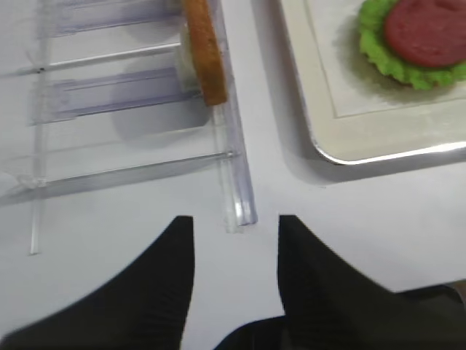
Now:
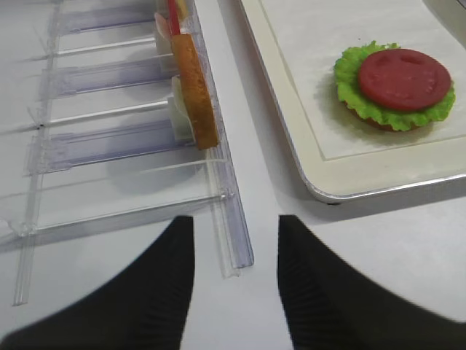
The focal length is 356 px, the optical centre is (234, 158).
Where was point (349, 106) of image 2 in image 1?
[369, 60]
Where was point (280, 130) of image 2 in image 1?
[293, 82]
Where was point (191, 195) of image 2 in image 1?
[197, 151]
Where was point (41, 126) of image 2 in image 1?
[42, 70]
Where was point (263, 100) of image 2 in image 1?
[277, 46]
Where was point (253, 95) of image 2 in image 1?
[265, 40]
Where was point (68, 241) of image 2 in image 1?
[77, 193]
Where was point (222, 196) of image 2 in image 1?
[229, 154]
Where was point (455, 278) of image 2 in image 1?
[454, 245]
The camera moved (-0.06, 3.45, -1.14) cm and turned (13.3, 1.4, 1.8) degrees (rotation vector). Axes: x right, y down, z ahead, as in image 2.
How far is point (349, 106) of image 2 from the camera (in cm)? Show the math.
Match in image 1: (369, 60)
Lens distortion: small
Without the rotation = (369, 60) rotated by (-13.3, -1.4, -1.8) degrees = (353, 142)
Shift in y = 142 - 106 = 36 px
Pixels from centre = 142 - 158 = -16 px
Depth = (focal length · move down - pixels from centre · move ahead) / shift = (356 · 3.45 - (-16) · (-1.14)) / 36 = (1228.2 - 18.24) / 36 = 1209.96 / 36 = 33.6 cm
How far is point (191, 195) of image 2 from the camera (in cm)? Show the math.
Match in image 1: (197, 151)
Lens distortion: small
Without the rotation = (197, 151) rotated by (-13.3, -1.4, -1.8) degrees = (188, 236)
Shift in y = 236 - 195 = 41 px
Pixels from centre = 236 - 158 = 78 px
Depth = (focal length · move down - pixels from centre · move ahead) / shift = (356 · 3.45 - 78 · (-1.14)) / 41 = (1228.2 - (-88.92)) / 41 = 1317.12 / 41 = 32.1 cm
